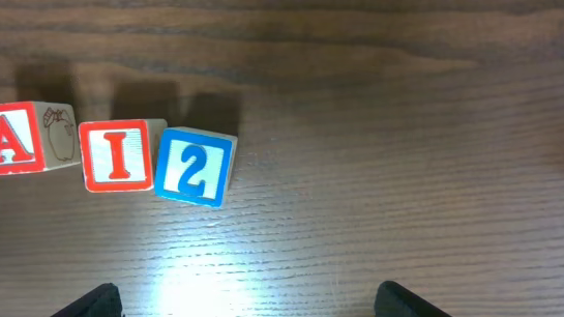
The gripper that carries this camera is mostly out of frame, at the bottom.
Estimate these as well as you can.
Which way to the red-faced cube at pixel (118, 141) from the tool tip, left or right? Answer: left
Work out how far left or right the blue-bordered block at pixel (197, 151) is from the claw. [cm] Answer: left by 1.9 cm
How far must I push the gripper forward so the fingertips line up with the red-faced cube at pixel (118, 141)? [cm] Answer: 6.2 cm
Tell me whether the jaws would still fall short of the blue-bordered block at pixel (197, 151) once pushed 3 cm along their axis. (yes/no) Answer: yes
